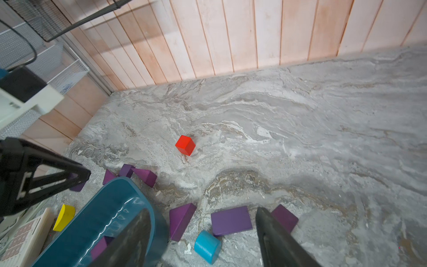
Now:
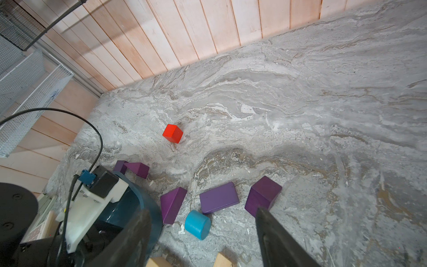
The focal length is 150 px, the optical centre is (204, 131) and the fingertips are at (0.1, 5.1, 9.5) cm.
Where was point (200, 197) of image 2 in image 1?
[210, 216]
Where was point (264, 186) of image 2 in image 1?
[280, 215]
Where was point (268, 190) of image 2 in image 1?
[284, 220]
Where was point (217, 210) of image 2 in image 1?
[228, 233]
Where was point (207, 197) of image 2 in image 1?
[219, 218]
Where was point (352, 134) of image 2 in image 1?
[372, 175]
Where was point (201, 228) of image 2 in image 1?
[212, 252]
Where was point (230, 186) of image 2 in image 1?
[244, 210]
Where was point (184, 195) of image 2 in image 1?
[193, 211]
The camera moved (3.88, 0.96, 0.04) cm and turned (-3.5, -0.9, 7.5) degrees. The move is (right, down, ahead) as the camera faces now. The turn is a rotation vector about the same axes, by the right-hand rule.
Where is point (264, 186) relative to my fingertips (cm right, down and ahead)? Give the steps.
Same point in image 1: (280, 215)
Lens distortion: small
Corrected for the turn = (280, 215) rotated by (3.5, 0.9, -7.5) degrees = (290, 194)
Parallax in x = 290 - 264 = 26 px
Pixels from centre = 290 - 204 = 86 px
Depth = (focal length × move right - pixels from centre × move ahead) / parallax = (150 × 3.88 - 86 × 0.04) / 26 = (582 - 3.44) / 26 = 578.56 / 26 = 22.3 cm
Right of the camera ≈ 9.0 cm
Down from the camera ≈ 7.7 cm
From the fingertips = (right, down, depth) - fingertips = (9.0, 7.7, 22.3) - (0.1, 5.1, 9.5) = (8.9, 2.6, 12.8) cm
Between the fingers? no
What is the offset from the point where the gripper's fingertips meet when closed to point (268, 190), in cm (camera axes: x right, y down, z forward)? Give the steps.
Same point in image 1: (284, 220)
Lens distortion: small
Corrected for the turn = (284, 220) rotated by (3.5, 0.9, -7.5) degrees = (295, 198)
Parallax in x = 295 - 268 = 27 px
Pixels from centre = 295 - 204 = 91 px
Depth = (focal length × move right - pixels from centre × move ahead) / parallax = (150 × 3.88 - 91 × 0.04) / 27 = (582 - 3.64) / 27 = 578.36 / 27 = 21.4 cm
Right of the camera ≈ 9.2 cm
Down from the camera ≈ 7.8 cm
From the fingertips = (right, down, depth) - fingertips = (9.2, 7.8, 21.4) - (0.1, 5.1, 9.5) = (9.1, 2.7, 11.9) cm
Between the fingers? no
